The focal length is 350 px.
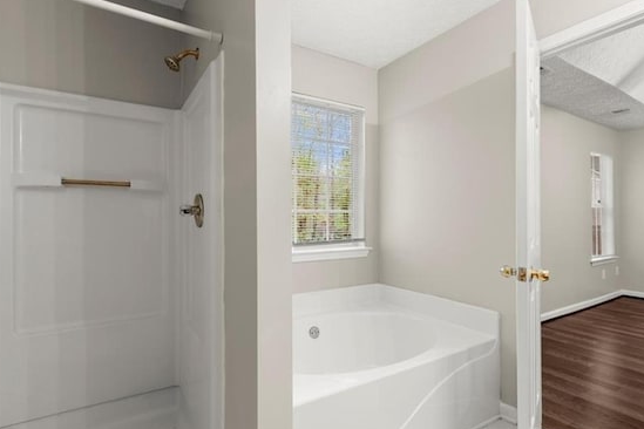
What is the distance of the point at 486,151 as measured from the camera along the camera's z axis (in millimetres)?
2200

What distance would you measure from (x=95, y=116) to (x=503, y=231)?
237cm

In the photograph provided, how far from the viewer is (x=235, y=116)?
3.94ft

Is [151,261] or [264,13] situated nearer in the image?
[264,13]

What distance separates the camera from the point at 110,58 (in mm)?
1899

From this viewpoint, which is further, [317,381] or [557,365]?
[557,365]

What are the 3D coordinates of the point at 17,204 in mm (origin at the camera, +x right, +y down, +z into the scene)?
(-1483, -48, 1619)

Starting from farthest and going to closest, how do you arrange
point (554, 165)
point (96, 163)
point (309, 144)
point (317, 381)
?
point (554, 165), point (309, 144), point (96, 163), point (317, 381)

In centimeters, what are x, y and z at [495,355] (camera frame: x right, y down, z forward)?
(100, 82, 208)

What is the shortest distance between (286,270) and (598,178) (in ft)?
19.2

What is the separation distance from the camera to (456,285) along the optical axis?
2347mm

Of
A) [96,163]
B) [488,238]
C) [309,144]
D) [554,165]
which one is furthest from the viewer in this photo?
[554,165]

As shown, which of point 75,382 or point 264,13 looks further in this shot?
point 75,382

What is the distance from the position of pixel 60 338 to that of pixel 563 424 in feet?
9.08

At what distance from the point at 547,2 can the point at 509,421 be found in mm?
2293

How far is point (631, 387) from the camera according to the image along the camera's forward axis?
8.22ft

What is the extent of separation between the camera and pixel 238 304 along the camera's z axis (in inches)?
46.0

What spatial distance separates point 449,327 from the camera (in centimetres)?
226

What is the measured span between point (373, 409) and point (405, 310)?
1213mm

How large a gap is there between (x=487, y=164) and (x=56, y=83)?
242 cm

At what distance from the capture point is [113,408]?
1.78m

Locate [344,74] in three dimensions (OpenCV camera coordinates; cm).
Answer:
(16, -108, 275)

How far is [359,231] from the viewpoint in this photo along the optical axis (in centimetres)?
282
